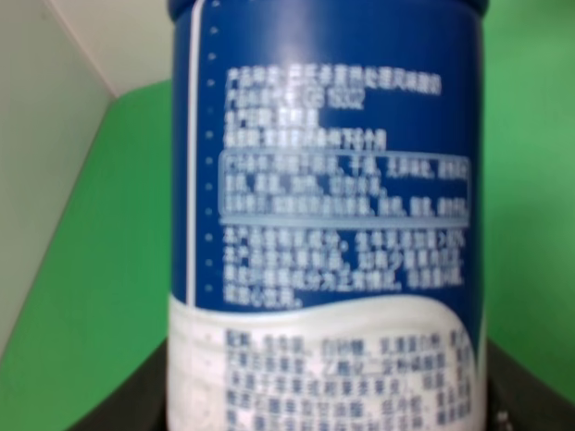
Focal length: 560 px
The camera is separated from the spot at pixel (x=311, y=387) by 72 millimeters.
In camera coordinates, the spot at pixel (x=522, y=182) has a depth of 372 millimeters.
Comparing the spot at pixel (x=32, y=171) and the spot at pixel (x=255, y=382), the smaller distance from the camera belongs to the spot at pixel (x=255, y=382).
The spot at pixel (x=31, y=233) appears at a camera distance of 524 millimeters.
